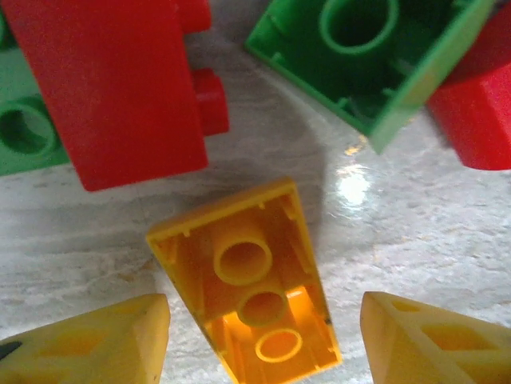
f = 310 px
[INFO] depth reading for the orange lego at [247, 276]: 7.3cm.
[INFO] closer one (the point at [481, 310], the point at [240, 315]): The point at [240, 315].
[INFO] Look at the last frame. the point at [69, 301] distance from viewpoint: 9.2cm.
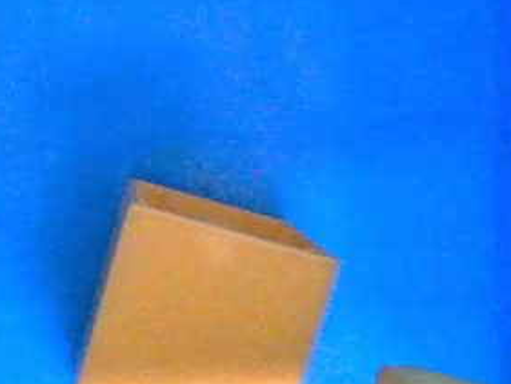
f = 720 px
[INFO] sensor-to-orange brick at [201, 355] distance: 10.5cm.
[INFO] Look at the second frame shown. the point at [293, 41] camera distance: 13.4cm.
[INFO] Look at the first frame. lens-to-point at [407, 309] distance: 7.7cm.
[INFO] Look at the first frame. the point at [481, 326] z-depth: 6.7cm.
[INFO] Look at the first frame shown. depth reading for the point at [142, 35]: 3.9cm.
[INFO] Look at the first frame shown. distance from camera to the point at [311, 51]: 6.2cm.
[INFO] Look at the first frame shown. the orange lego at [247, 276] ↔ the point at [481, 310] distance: 12.6cm.
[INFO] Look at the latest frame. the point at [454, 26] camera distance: 13.8cm.
